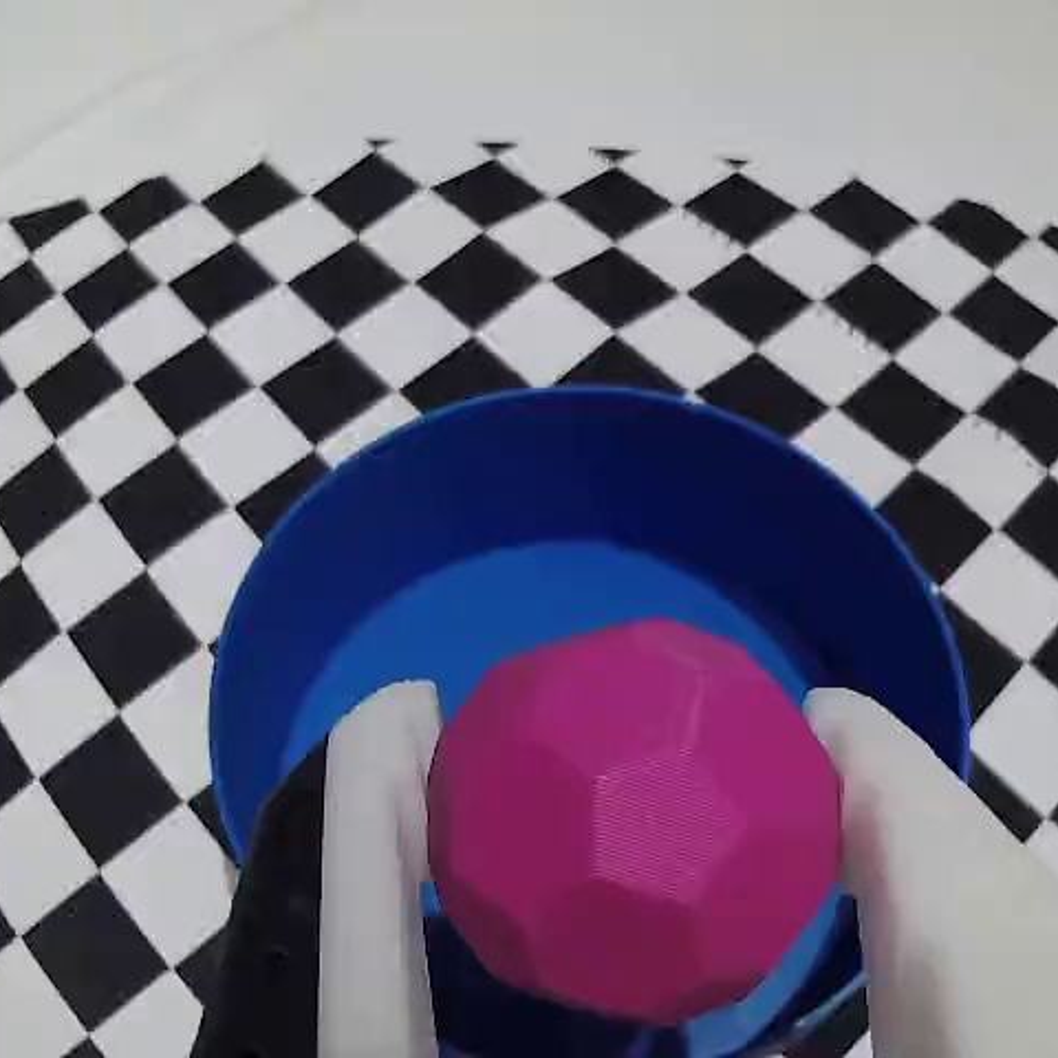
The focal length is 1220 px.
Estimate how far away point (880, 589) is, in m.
0.177
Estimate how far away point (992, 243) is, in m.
0.270
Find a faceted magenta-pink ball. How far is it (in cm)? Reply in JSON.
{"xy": [638, 794], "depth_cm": 9.1}
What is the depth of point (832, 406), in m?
0.235
